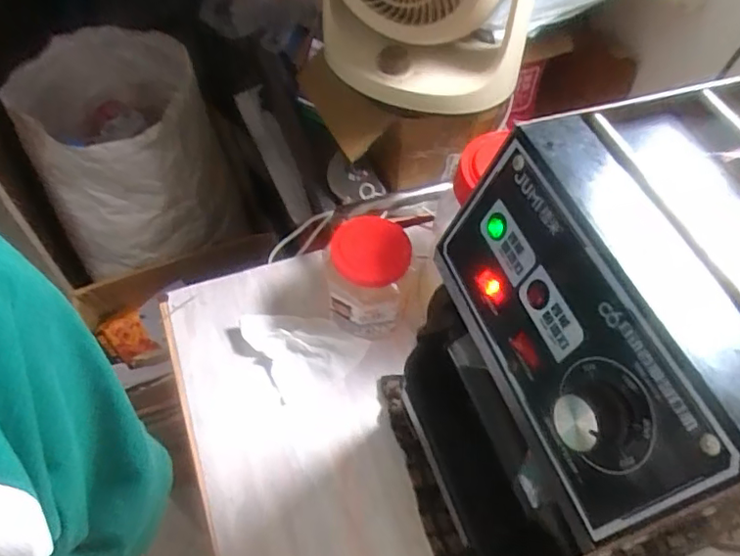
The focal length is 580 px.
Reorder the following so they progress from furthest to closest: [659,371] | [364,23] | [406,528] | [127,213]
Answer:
[127,213] > [364,23] > [406,528] > [659,371]

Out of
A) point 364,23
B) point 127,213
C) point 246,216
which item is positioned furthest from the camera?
point 246,216

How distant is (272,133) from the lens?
1.135 meters

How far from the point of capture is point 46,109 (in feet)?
3.605

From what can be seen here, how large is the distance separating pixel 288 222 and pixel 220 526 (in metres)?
0.689

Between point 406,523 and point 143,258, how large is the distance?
79.1cm

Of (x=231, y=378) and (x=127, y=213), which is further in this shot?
(x=127, y=213)

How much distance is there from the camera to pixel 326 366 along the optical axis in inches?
26.25

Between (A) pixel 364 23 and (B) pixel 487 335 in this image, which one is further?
(A) pixel 364 23

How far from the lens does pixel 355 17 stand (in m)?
0.652

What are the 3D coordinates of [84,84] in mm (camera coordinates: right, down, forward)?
(-545, -369, 1102)

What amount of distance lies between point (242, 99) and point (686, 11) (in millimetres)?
787

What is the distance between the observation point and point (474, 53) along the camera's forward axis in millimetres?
670

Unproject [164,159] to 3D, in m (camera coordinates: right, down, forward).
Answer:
(-0.348, -0.202, 0.979)

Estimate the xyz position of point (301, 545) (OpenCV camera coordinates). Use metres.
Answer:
(-0.066, 0.260, 0.560)

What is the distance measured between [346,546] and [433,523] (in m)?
0.088

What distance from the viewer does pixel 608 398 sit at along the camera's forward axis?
0.276 m

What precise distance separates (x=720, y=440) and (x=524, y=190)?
6.25 inches

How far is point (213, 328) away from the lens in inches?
26.89

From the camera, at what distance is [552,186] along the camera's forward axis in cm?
31.2

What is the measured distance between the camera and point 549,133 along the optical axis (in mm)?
327

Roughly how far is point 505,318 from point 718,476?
0.445ft

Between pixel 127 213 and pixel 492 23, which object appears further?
pixel 127 213
